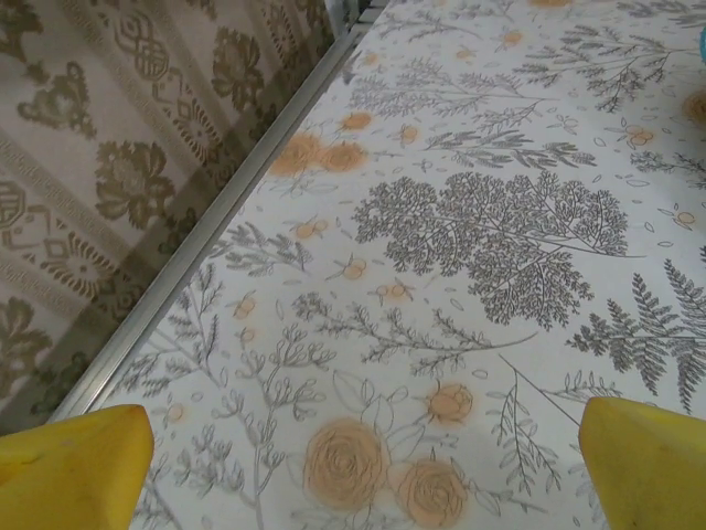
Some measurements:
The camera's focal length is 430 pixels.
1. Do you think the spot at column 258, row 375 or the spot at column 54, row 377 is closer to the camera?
spot at column 258, row 375
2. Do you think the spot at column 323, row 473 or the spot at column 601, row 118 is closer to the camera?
spot at column 323, row 473
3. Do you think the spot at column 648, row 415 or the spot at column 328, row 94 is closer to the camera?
spot at column 648, row 415
